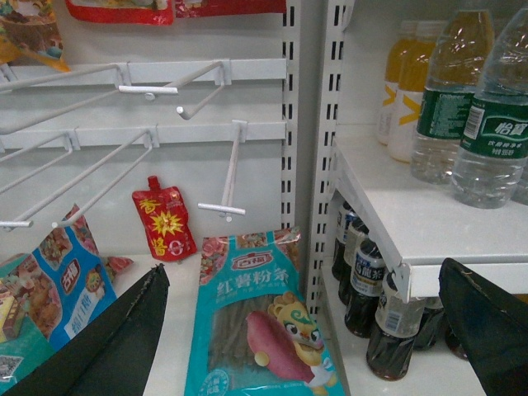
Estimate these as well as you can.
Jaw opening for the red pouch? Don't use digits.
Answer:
nine centimetres
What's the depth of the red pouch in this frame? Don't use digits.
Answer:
sixty-four centimetres
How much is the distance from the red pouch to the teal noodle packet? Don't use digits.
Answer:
twenty-nine centimetres
